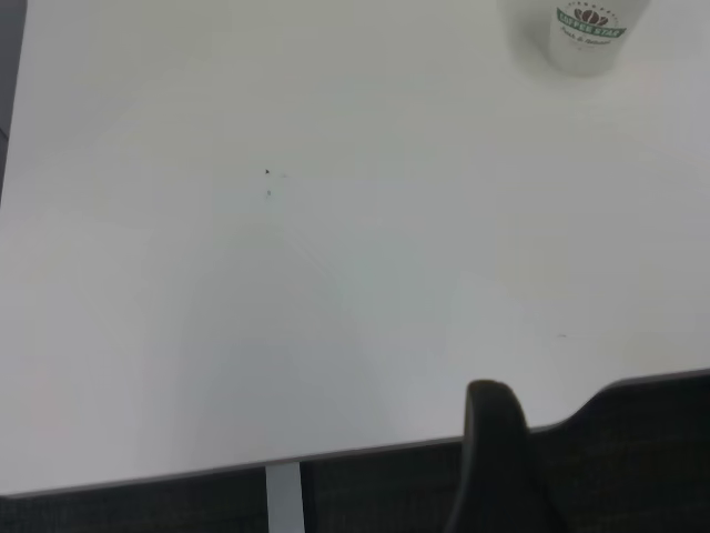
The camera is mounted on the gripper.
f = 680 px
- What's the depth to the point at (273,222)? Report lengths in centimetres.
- The depth is 55.6 cm.
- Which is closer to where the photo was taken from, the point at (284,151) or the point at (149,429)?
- Going with the point at (149,429).
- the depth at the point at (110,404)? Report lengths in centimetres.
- Estimated at 49.8 cm.
